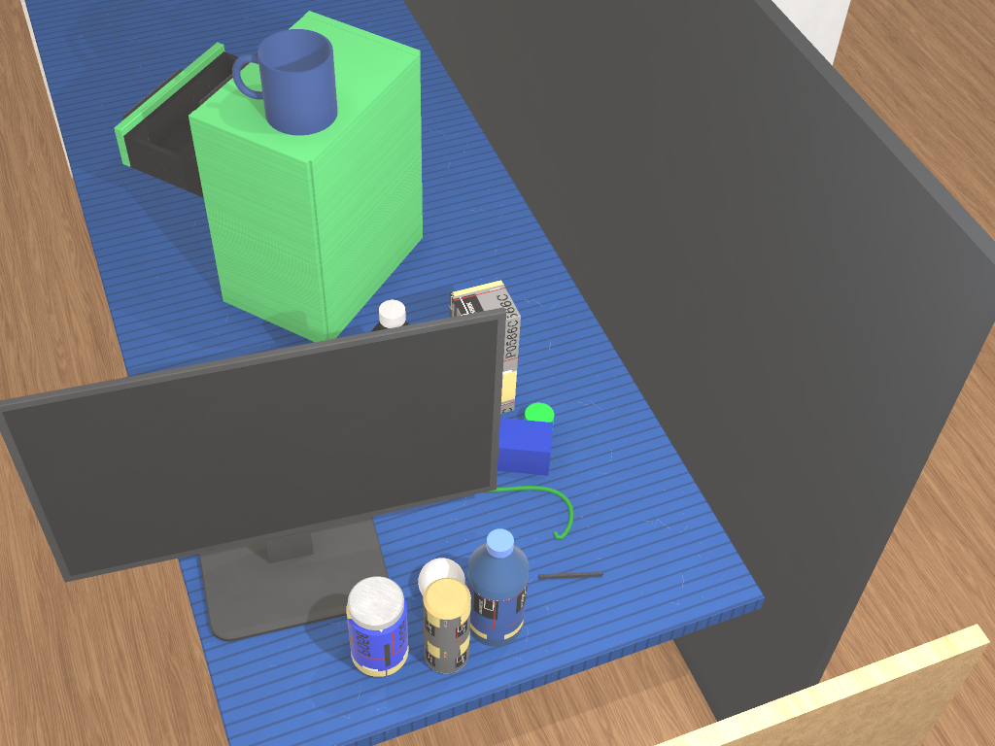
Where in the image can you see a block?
(525, 446)

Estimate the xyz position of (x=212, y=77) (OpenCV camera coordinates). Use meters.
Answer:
(-0.419, -0.435, 1.863)

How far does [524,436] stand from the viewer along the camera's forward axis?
1.656 metres

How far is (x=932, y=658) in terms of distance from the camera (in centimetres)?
114.7

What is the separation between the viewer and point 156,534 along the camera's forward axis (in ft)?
4.724

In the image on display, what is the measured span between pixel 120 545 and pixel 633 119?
96.4 cm

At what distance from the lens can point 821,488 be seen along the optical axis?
1643mm

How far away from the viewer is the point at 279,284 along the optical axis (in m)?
1.762

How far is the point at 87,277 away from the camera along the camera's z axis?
287.0 centimetres

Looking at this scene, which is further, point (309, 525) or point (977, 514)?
point (977, 514)

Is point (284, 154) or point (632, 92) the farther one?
point (632, 92)

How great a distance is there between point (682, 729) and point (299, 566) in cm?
93.9

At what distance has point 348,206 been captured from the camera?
1.696 meters

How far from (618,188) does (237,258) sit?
61.8 centimetres

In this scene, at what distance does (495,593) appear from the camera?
1421 millimetres

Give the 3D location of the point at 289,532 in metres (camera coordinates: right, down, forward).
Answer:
(-0.248, 0.190, 1.510)

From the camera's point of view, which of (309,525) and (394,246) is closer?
(309,525)

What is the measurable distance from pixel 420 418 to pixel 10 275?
1.791 m
